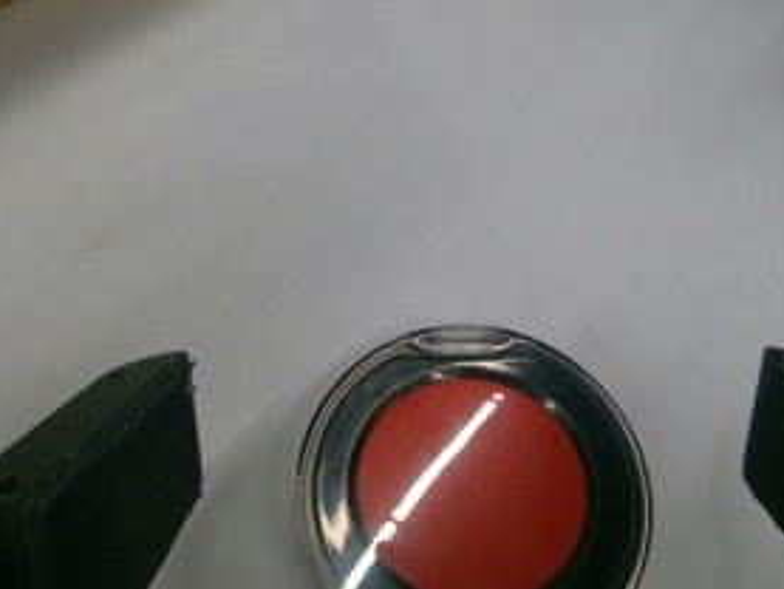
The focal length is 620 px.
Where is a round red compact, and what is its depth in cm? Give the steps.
Position in the image: (476, 485)
Edges: (301, 501), (649, 501)
Size in pixels = 649 − 301 = 348 px
True size ≈ 6.0 cm
Distance from the camera = focal length × true size / size in pixels = 620 × 6.0 / 348 = 10.7 cm
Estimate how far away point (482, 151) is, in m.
0.155
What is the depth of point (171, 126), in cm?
15.3
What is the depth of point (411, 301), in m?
0.133
